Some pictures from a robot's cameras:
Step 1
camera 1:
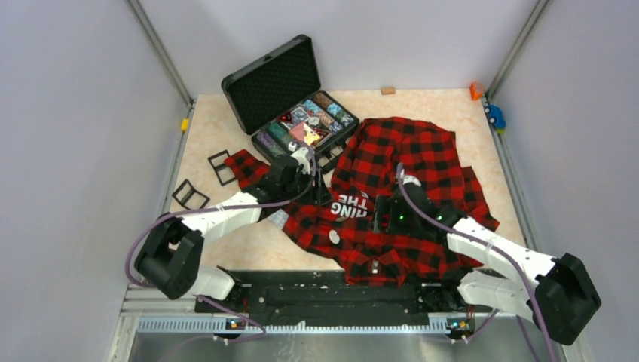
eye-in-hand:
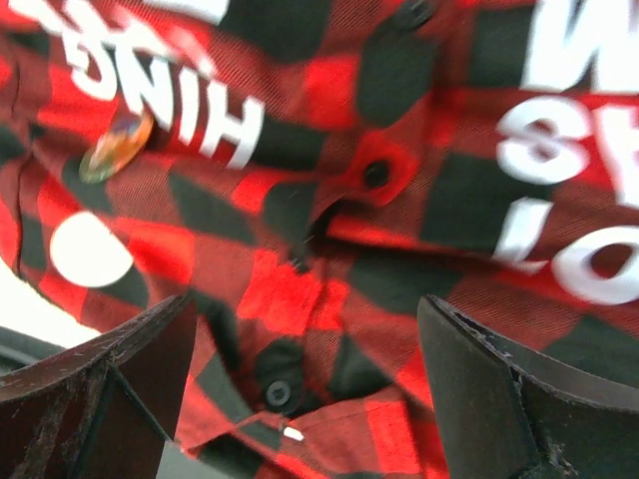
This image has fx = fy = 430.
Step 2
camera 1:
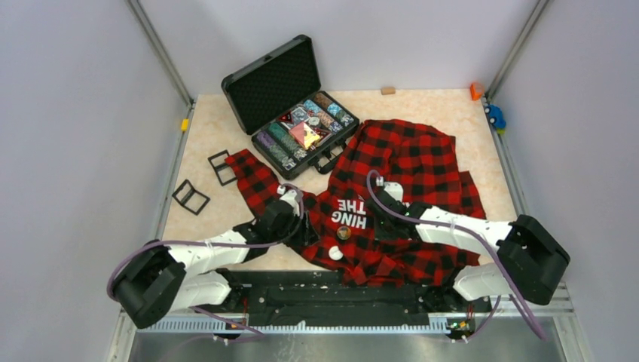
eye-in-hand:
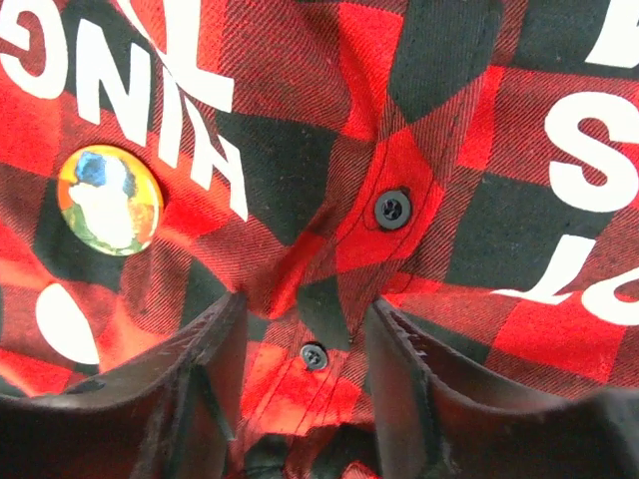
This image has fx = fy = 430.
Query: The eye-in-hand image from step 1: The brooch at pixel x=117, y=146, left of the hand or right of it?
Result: Left.
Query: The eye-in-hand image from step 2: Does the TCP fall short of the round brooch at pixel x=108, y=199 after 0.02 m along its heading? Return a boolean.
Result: true
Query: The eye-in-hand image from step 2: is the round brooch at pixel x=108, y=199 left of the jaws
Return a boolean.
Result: true
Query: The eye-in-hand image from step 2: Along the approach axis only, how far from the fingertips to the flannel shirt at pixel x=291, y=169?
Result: 0.023 m forward.
